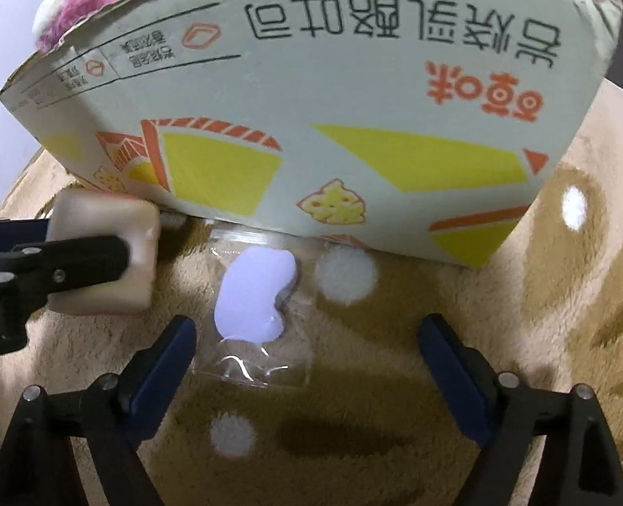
Query: Compare the spot at (201, 265) with the spot at (252, 200): which one is closer to the camera? Use a full sentence.
Result: The nearer to the camera, of the spot at (201, 265) and the spot at (252, 200), is the spot at (252, 200).
Query: Out of the spot at (165, 454) and the spot at (69, 349), which one is the farther away? Use a full sentence.
Result: Of the spot at (165, 454) and the spot at (69, 349), the one farther from the camera is the spot at (69, 349).
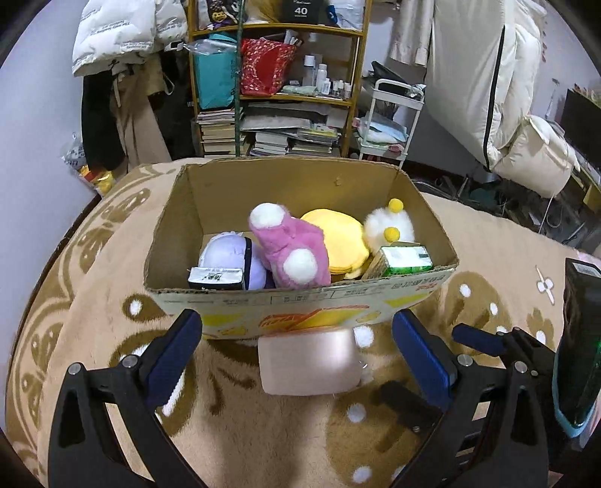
Query: Compare the spot at (412, 200) with the spot at (471, 106): which one is closer to the camera? Use a full sentence.
Result: The nearer to the camera, of the spot at (412, 200) and the spot at (471, 106), is the spot at (412, 200).
Query: Out of the spot at (159, 379) and the spot at (245, 84), which one is the farther away? Use a full sentence.
Result: Of the spot at (159, 379) and the spot at (245, 84), the one farther from the camera is the spot at (245, 84).
